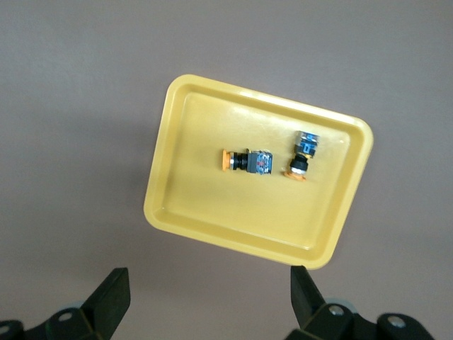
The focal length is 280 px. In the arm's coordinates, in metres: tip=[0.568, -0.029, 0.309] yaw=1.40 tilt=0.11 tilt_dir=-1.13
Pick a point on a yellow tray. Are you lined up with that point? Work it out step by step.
Yellow tray: pixel (280, 219)
Spot straight below the gripper: (235, 173)
Error right in the image ≈ 0.078 m
Error up in the image ≈ -0.083 m
Image right, in the arm's axes = (cos(yaw), sin(yaw)) = (cos(1.40), sin(1.40)) = (0.170, 0.985)
Image up, in the arm's axes = (-sin(yaw), cos(yaw)) = (-0.985, 0.170)
Move = error right × image right + error up × image up = 0.078 × (0.170, 0.985) + (-0.083) × (-0.985, 0.170) = (0.095, 0.063) m
Goal = tip + move = (0.568, -0.029) + (0.095, 0.063) = (0.663, 0.034) m
Length of the move = √(0.095² + 0.063²) = 0.114 m
Lined up (within 0.02 m)? 0.114 ≥ 0.02, so no
